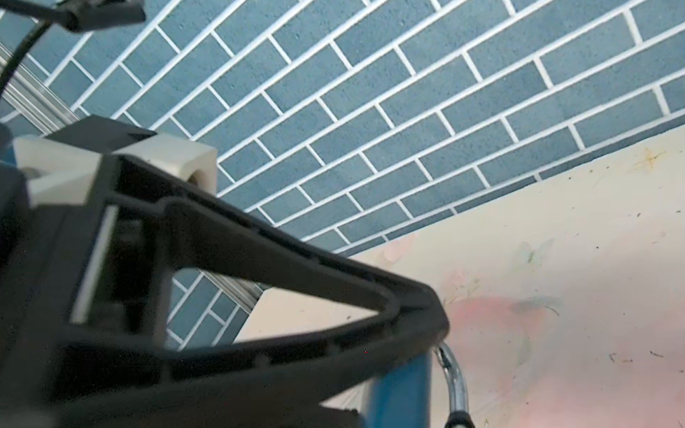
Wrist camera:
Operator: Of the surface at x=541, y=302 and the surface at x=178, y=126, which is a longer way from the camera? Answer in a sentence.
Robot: Of the surface at x=541, y=302 and the surface at x=178, y=126, the one with the larger depth is the surface at x=178, y=126.
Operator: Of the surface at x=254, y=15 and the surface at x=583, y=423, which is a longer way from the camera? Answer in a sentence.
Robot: Of the surface at x=254, y=15 and the surface at x=583, y=423, the one with the larger depth is the surface at x=254, y=15.
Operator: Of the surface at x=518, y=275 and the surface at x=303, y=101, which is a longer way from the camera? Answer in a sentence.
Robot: Of the surface at x=518, y=275 and the surface at x=303, y=101, the one with the larger depth is the surface at x=303, y=101.
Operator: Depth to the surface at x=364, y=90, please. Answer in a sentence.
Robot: The distance between the lens and the surface at x=364, y=90 is 56.0 centimeters.
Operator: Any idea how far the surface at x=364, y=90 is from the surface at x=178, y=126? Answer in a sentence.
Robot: The segment joining the surface at x=364, y=90 and the surface at x=178, y=126 has a length of 29.6 centimeters.
